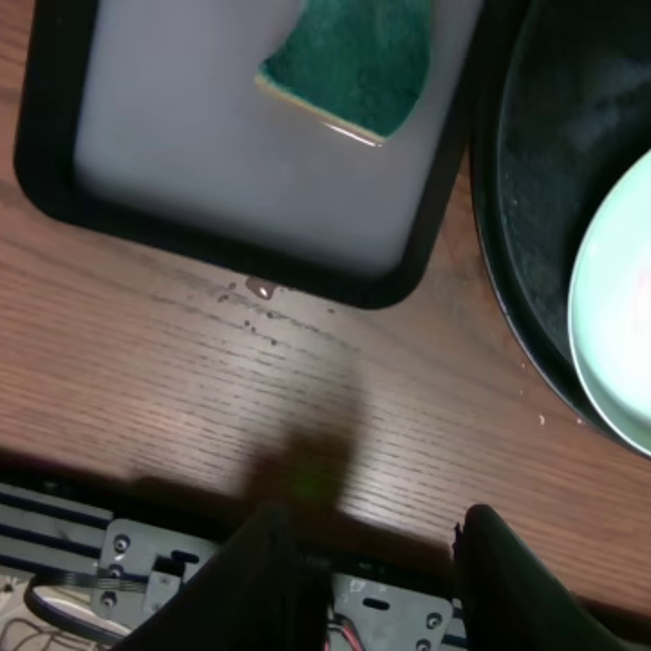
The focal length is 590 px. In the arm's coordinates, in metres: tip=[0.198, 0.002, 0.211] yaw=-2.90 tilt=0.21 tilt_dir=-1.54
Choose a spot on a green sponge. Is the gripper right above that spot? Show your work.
Green sponge: pixel (346, 69)
Going straight down, the gripper lands at: (357, 289)
Gap right in the picture ≈ -0.005 m
Gap up in the picture ≈ 0.100 m
Picture right, in the arm's axes = (cos(yaw), sin(yaw)) = (cos(-2.90), sin(-2.90)) = (-0.971, -0.239)
Picture up, in the arm's axes = (-sin(yaw), cos(yaw)) = (0.239, -0.971)
Move = gap right · picture right + gap up · picture up = -0.005 · (-0.971, -0.239) + 0.100 · (0.239, -0.971) = (0.029, -0.096) m
Goal = tip + move = (0.198, 0.002) + (0.029, -0.096) = (0.227, -0.094) m
Distance to move = √(0.029² + (-0.096)²) = 0.100 m
Lined up (within 0.02 m)? 0.100 ≥ 0.02, so no
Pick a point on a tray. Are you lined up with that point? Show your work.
Tray: pixel (628, 66)
Going straight down, the gripper lands at: (357, 289)
Gap right in the picture ≈ 0.130 m
Gap up in the picture ≈ 0.108 m
Picture right, in the arm's axes = (cos(yaw), sin(yaw)) = (cos(-2.90), sin(-2.90)) = (-0.971, -0.239)
Picture up, in the arm's axes = (-sin(yaw), cos(yaw)) = (0.239, -0.971)
Move = gap right · picture right + gap up · picture up = 0.130 · (-0.971, -0.239) + 0.108 · (0.239, -0.971) = (-0.100, -0.136) m
Goal = tip + move = (0.198, 0.002) + (-0.100, -0.136) = (0.098, -0.134) m
Distance to move = √((-0.100)² + (-0.136)²) = 0.169 m
Lined up (within 0.02 m)? 0.169 ≥ 0.02, so no
